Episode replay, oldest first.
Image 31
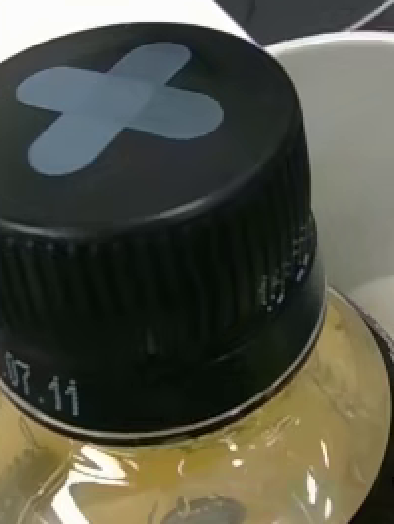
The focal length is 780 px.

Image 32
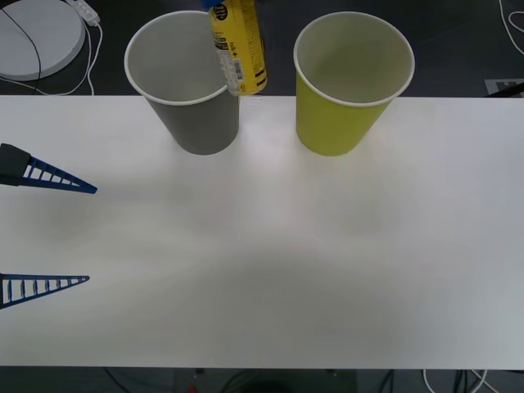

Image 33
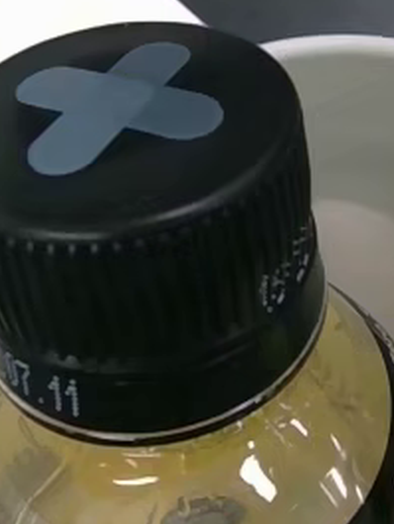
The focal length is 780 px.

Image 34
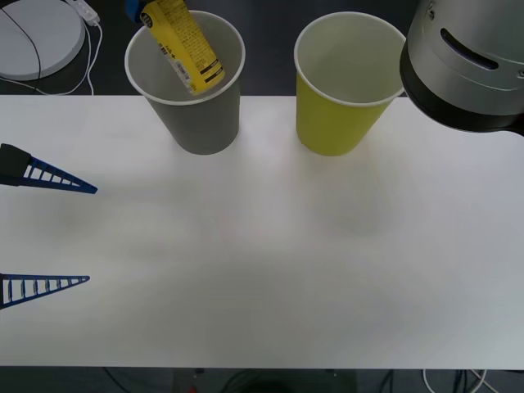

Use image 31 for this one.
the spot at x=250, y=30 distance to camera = 160 centimeters.
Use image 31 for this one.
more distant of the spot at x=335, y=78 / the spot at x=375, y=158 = The spot at x=375, y=158.
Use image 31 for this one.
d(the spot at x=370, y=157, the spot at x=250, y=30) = 129 centimeters.
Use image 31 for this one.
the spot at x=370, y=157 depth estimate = 38 centimeters.
